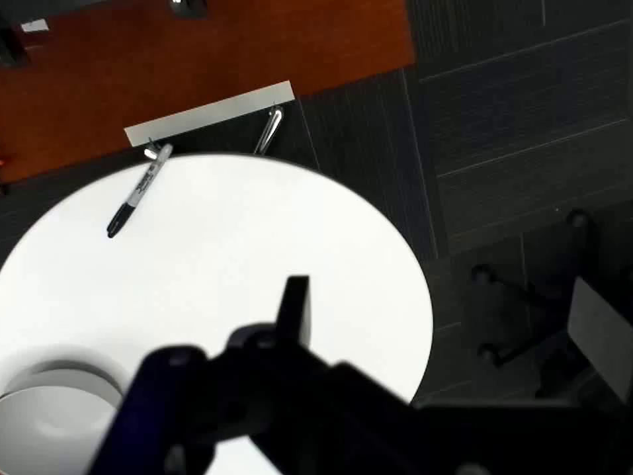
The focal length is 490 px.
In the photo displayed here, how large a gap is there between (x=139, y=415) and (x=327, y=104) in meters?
1.288

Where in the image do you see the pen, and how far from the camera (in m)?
(139,190), 0.568 m

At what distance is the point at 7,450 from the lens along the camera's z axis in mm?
653

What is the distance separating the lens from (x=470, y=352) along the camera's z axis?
5.783 ft

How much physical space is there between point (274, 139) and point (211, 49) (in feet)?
0.889

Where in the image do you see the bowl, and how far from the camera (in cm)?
(46, 429), 68.7 cm

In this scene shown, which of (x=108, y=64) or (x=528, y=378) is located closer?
(x=108, y=64)

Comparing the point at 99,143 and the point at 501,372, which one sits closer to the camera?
the point at 99,143

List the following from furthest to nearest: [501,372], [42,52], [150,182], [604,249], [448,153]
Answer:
1. [501,372]
2. [604,249]
3. [448,153]
4. [42,52]
5. [150,182]

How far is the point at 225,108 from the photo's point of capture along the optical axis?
1.282m

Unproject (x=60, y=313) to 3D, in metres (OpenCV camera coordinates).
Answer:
(-0.322, 0.097, 0.636)

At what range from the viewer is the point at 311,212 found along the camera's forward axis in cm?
62.4

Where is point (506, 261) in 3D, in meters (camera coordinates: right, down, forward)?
(0.650, 0.083, 1.616)

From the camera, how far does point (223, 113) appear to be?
1.290 meters

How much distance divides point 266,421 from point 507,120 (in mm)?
1457

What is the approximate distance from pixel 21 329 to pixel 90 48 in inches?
31.46

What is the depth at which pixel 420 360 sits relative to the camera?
76.0 cm

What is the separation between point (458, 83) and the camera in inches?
52.51

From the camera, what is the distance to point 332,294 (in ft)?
2.246
